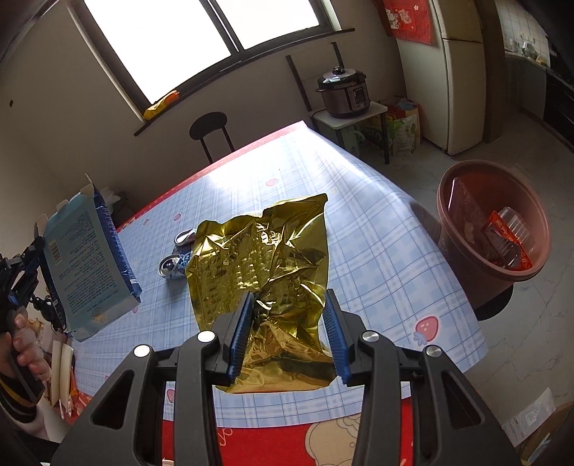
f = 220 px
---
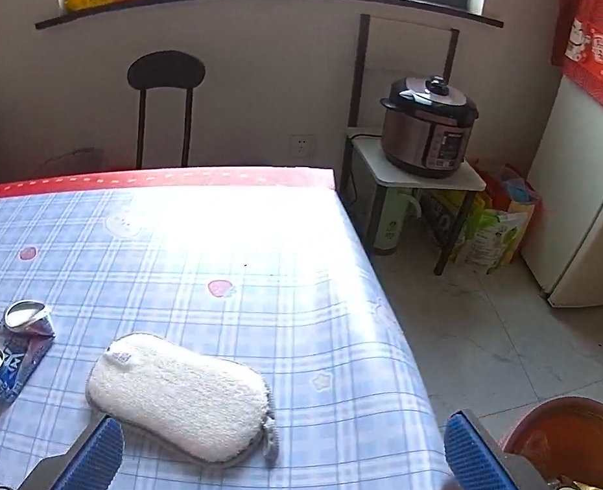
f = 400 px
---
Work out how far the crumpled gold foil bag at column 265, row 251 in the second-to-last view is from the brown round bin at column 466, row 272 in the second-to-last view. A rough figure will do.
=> Approximately 13 inches.
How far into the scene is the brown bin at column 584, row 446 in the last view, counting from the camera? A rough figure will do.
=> Approximately 14 inches.
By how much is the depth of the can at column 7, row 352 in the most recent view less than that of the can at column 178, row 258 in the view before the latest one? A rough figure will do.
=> 3 inches.
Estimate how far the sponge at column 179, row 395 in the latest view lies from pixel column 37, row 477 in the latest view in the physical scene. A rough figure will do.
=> Approximately 9 inches.
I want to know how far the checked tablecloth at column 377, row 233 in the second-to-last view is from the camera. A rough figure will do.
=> Approximately 10 inches.
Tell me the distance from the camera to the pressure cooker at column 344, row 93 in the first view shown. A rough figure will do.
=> Approximately 37 inches.
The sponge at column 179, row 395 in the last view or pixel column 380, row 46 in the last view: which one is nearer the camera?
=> The sponge at column 179, row 395 in the last view.
